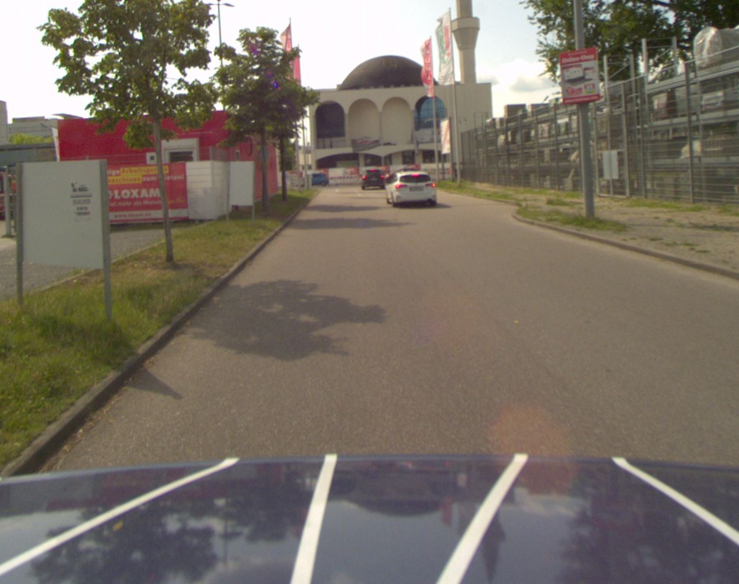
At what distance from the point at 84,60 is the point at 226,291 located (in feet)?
12.9

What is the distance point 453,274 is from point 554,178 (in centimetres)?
1966

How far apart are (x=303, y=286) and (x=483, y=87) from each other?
222 ft

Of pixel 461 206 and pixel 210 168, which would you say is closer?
pixel 210 168

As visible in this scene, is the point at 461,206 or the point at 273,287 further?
the point at 461,206

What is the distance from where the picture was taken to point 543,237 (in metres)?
12.9

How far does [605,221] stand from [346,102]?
59023 millimetres

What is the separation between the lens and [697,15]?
2584 cm

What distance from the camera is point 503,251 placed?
1097cm

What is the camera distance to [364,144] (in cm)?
6962

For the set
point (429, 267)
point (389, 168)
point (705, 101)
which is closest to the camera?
point (429, 267)

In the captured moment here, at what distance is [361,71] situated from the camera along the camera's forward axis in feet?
235

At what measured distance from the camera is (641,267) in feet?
29.8

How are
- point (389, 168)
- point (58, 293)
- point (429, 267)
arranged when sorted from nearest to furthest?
point (58, 293) → point (429, 267) → point (389, 168)

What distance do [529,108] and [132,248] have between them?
80.8 feet

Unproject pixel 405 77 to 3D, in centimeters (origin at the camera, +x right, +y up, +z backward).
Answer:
(461, 2788, -6993)

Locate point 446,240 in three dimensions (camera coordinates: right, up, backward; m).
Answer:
(1.71, 1.23, -13.00)

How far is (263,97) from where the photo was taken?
1825cm

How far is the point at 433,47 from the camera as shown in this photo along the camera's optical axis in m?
42.5

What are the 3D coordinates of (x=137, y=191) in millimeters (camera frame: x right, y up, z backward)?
(-7086, 3002, -16359)

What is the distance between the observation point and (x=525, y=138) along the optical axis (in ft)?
104

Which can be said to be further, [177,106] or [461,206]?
[461,206]

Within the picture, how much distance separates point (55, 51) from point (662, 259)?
9571 mm
